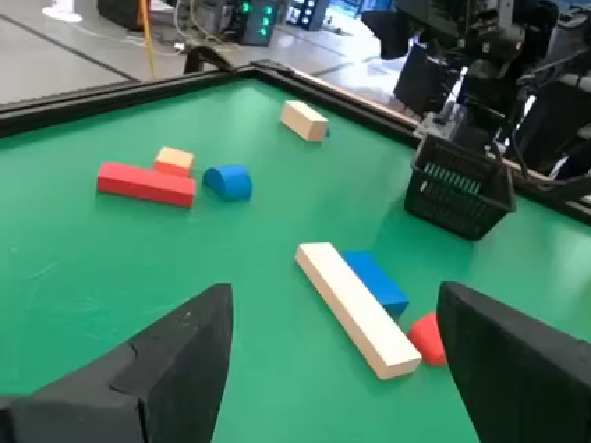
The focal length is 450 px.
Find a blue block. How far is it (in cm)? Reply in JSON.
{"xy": [377, 282], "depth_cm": 33.9}
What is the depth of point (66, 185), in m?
0.350
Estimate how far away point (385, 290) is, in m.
0.332
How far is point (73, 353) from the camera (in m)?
0.231
